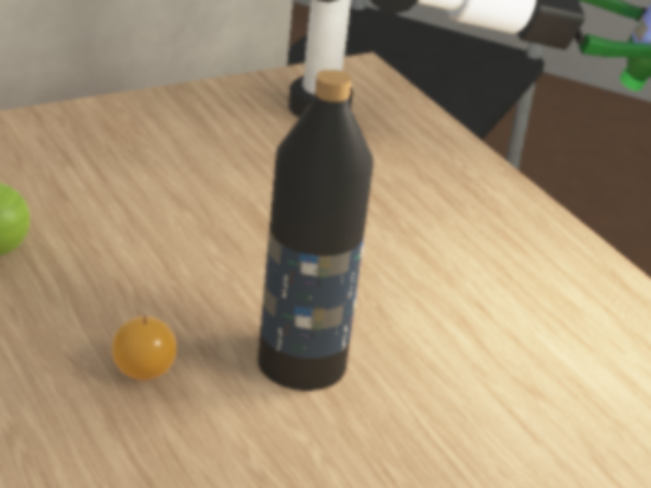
<question>Which is farther away in this picture, pixel 358,36 or pixel 321,34?
(a) pixel 321,34
(b) pixel 358,36</question>
<answer>b</answer>
<question>Am I right that pixel 529,73 is closer to the camera than pixel 15,240, or not?
(a) No
(b) Yes</question>
<answer>a</answer>
<question>Pixel 510,84 is how far from the camera?
(a) 427cm
(b) 255cm</question>
<answer>b</answer>
